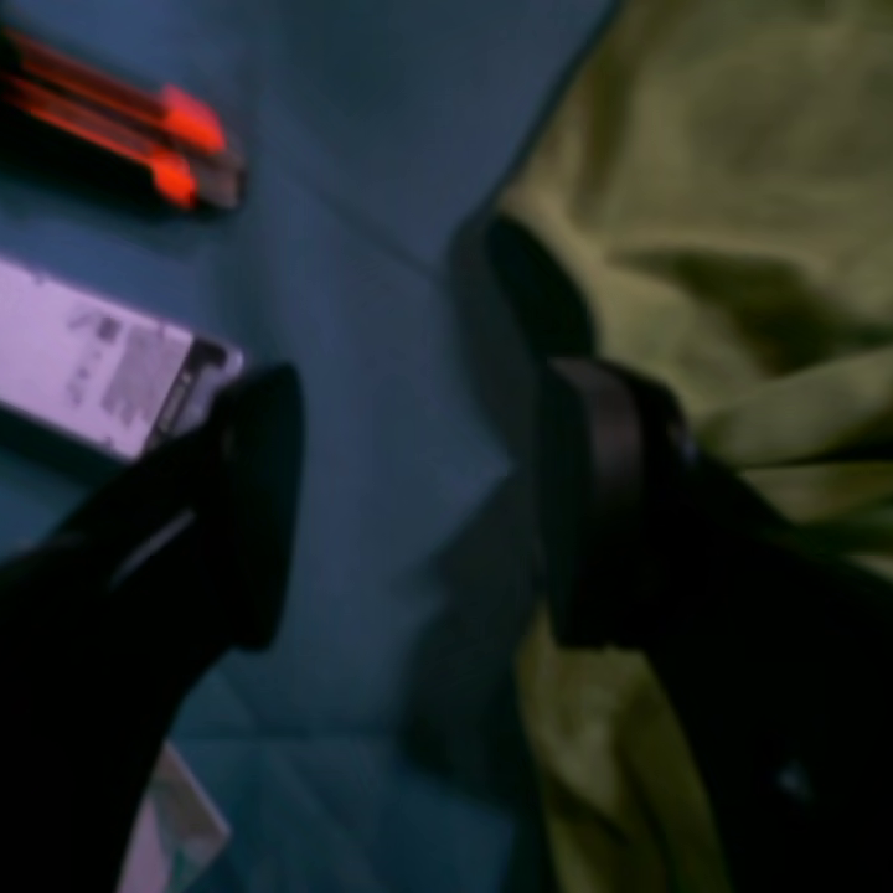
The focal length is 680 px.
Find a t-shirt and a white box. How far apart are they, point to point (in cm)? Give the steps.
T-shirt: pixel (876, 246), depth ≈ 20.1 cm
White box: pixel (55, 349), depth ≈ 22.4 cm
Difference in the image plane ≈ 26.1 cm
Depth difference = 22.4 - 20.1 = 2.3 cm
Total distance = sqrt(difference in the image plane^2 + depth difference^2) = sqrt(26.1^2 + 2.3^2) = 26.2 cm
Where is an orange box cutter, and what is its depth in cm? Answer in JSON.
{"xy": [70, 107], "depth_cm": 23.8}
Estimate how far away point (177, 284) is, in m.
0.24
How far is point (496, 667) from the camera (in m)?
0.21
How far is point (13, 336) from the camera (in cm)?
22.7
